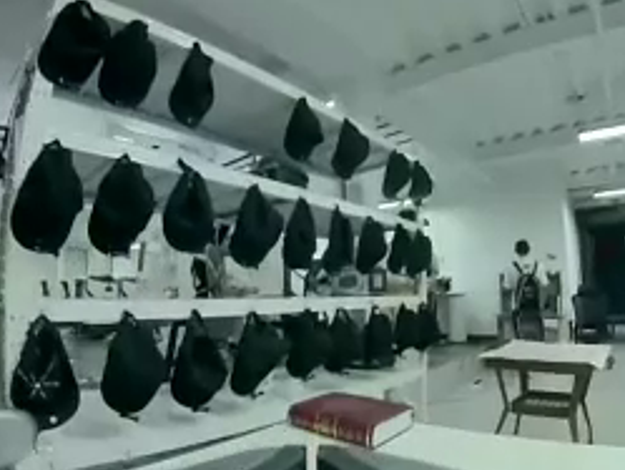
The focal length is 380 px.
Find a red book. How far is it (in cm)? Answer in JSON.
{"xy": [352, 418], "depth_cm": 68.3}
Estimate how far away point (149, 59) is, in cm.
90.2
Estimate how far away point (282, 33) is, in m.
2.466
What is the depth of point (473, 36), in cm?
244.5
